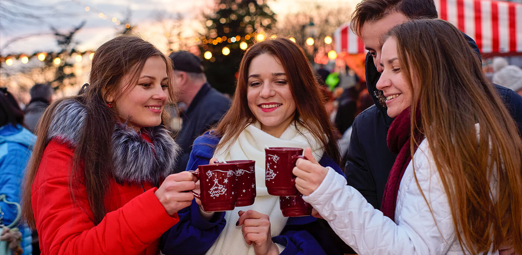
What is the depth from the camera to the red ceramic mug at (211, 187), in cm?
182.2
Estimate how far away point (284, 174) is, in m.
1.815
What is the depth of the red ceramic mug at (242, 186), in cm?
191.1
